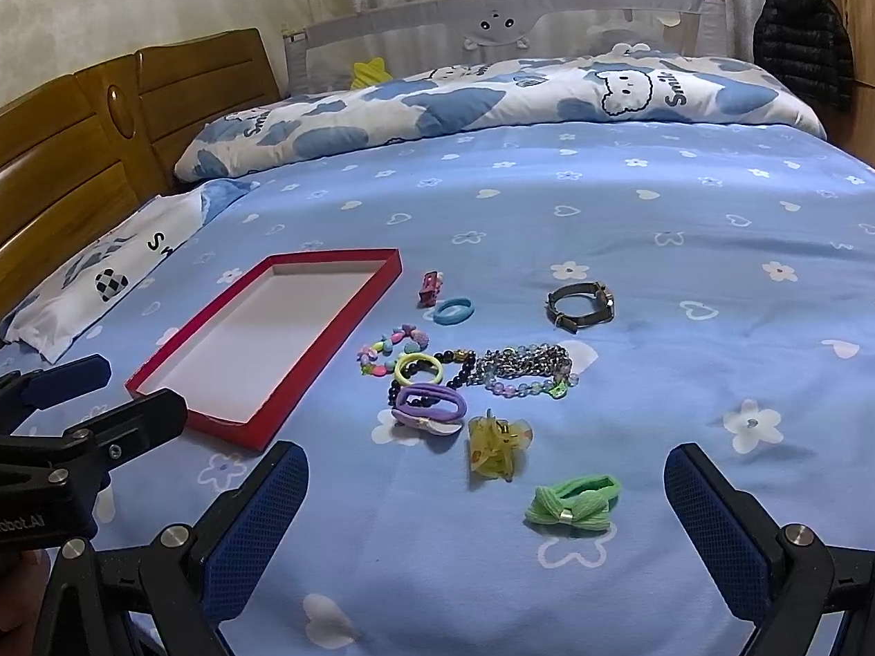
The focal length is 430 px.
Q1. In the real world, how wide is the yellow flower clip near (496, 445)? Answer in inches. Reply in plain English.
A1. A gripper closing on the yellow flower clip near (496, 445) needs an opening of about 1.4 inches.

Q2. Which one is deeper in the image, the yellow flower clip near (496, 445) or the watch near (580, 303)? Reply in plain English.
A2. Between the yellow flower clip near (496, 445) and the watch near (580, 303), the one that lies farther from the camera is the watch.

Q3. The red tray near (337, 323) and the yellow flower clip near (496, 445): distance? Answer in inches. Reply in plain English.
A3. A straight line from the red tray near (337, 323) to the yellow flower clip near (496, 445) would be 7.7 inches long.

